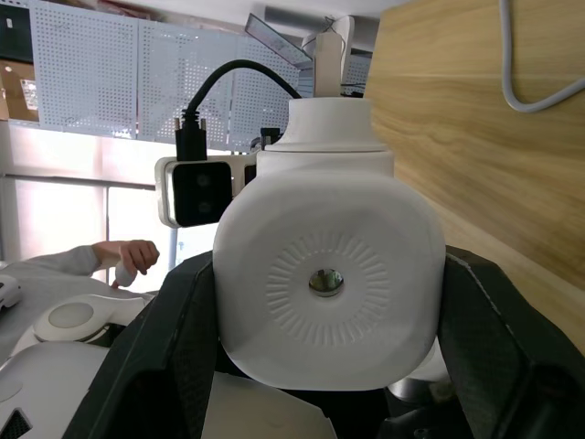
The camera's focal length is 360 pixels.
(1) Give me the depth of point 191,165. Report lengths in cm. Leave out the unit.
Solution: 21.7
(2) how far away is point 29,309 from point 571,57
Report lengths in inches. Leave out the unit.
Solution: 41.1
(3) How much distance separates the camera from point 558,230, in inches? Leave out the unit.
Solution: 10.3
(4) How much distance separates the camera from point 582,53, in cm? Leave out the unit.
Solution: 25.9
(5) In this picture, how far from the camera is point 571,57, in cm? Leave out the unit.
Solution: 26.7
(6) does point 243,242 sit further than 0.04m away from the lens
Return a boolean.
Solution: True
